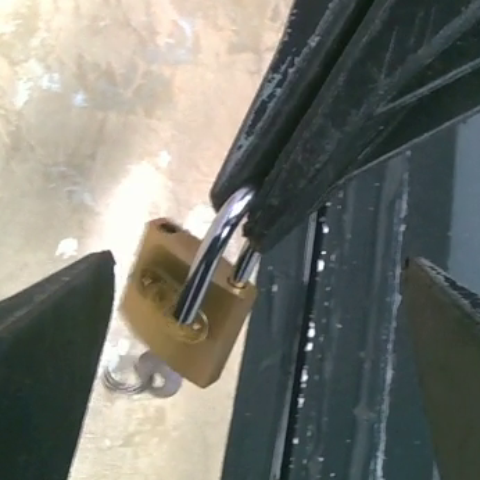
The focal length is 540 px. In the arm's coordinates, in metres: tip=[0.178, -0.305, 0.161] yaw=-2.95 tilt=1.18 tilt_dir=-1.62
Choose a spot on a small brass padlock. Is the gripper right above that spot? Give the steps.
Small brass padlock: pixel (196, 348)
Where the gripper would land: (118, 292)
Offset right in the picture ≈ -0.013 m, after correcting for the viewing angle (in raw pixels, the point is right of the landing spot)
Offset up in the picture ≈ -0.022 m
Picture right, in the arm's axes = (cos(yaw), sin(yaw)) = (cos(-2.95), sin(-2.95)) = (-0.982, -0.190)
Picture up, in the arm's axes = (-sin(yaw), cos(yaw)) = (0.190, -0.982)
Move = offset right × picture right + offset up × picture up = -0.013 × (-0.982, -0.190) + (-0.022) × (0.190, -0.982) = (0.009, 0.024) m
Target = tip + move = (0.178, -0.305) + (0.009, 0.024) = (0.187, -0.281) m
Distance to move = √(0.009² + 0.024²) = 0.026 m
Lined up (within 0.02 m)? 0.026 ≥ 0.02, so no
